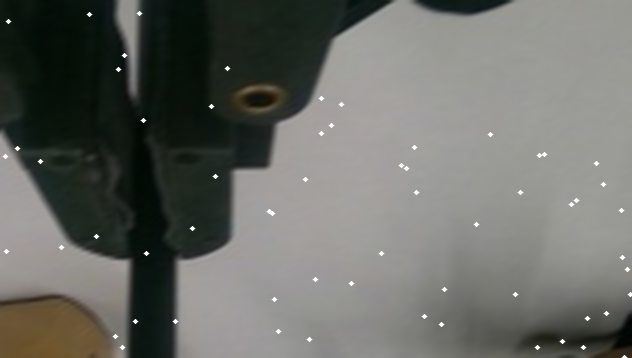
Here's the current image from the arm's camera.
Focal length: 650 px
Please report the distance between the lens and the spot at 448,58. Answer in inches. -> 8.8 inches
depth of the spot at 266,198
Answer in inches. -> 10.6 inches
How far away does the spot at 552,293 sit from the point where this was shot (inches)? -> 13.8 inches
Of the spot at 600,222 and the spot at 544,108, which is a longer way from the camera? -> the spot at 600,222
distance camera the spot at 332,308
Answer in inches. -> 13.6 inches
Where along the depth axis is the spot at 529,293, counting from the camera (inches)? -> 13.7 inches
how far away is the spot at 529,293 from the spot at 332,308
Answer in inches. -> 3.9 inches
